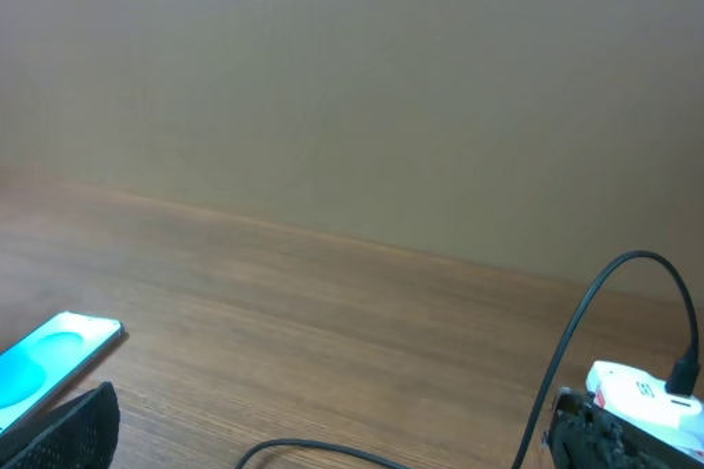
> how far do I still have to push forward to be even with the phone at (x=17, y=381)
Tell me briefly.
That'd be 18.5 cm.
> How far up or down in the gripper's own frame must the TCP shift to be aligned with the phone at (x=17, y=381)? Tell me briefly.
You'd move 15.5 cm down.
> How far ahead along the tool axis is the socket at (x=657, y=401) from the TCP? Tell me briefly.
16.2 cm from the fingertips.
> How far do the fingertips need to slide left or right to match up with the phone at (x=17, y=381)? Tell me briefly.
Looks like 23.8 cm left.
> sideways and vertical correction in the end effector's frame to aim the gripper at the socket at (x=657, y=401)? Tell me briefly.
It's 21.9 cm right and 15.0 cm down.
